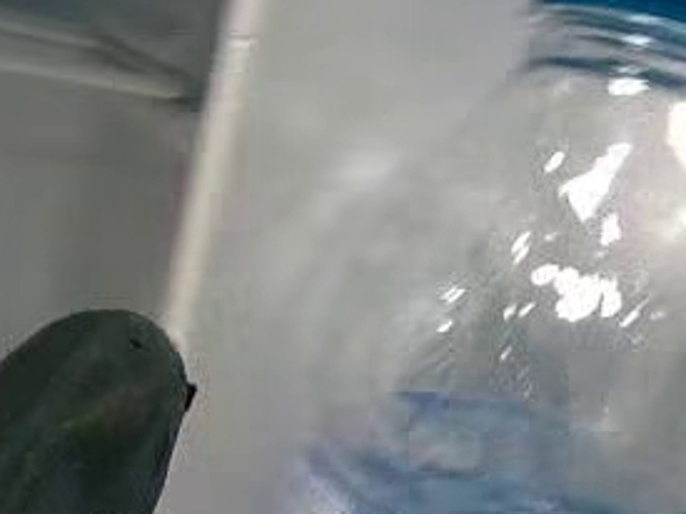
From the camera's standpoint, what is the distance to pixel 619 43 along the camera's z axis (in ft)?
0.35

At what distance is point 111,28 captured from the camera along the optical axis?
0.40 m

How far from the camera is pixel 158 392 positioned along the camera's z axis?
0.09m

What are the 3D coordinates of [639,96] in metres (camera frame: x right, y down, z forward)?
(0.032, -0.018, 0.109)

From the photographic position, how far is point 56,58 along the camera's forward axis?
35.0 cm

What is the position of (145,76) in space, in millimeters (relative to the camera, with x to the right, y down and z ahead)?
(-65, -60, 343)

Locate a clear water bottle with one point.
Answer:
(560, 460)

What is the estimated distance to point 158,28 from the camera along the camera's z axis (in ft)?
1.21

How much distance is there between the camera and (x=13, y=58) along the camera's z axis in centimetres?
34.1

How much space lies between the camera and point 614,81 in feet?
0.36

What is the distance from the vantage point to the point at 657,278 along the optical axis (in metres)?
0.10
